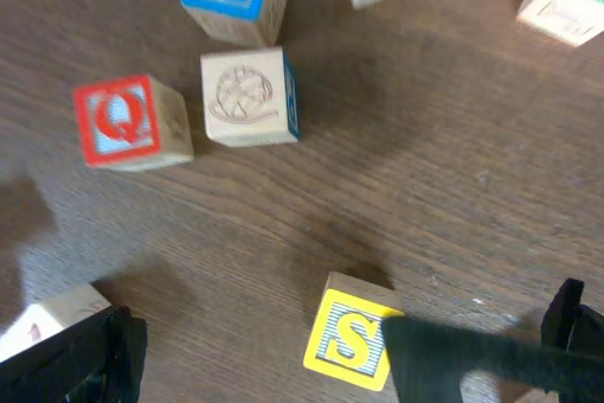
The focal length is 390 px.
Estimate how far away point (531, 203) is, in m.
0.165
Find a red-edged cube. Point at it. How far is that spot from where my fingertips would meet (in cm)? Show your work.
Where the fingertips would meet: at (323, 329), depth ≈ 9.5 cm
Red-edged cube: at (132, 116), depth ≈ 14.2 cm
Forward = object depth − fingertip depth = 14.2 − 9.5 = 4.7 cm
Right of the fingertips ≈ -7.1 cm
Down from the fingertips ≈ -6.1 cm
Distance = √(forward² + right² + down²) = √(4.7² + (-7.1)² + (-6.1)²) = 10.5 cm
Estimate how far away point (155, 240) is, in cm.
17.5
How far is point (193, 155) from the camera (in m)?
0.173
